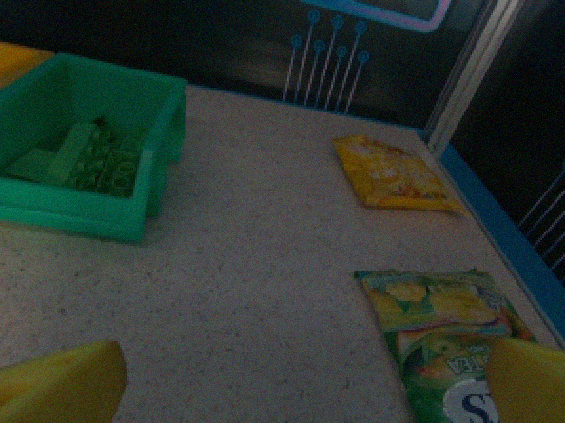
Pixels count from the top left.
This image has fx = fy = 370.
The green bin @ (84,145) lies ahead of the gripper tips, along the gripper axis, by 21 centimetres.
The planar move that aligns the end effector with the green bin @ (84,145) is 17 centimetres left and 0 centimetres up.
